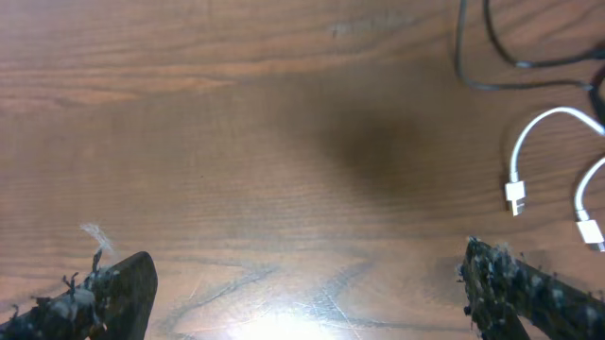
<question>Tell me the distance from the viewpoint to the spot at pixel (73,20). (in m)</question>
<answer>Depth: 0.354m.</answer>
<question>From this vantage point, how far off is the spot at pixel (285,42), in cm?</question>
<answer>The spot at pixel (285,42) sits about 30.9cm away.</answer>
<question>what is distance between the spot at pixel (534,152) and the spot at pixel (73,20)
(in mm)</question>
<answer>Looks like 497mm.</answer>
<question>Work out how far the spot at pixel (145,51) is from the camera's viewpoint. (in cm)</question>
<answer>Approximately 33.0cm.</answer>
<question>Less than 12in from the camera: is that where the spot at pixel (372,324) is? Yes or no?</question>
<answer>yes</answer>
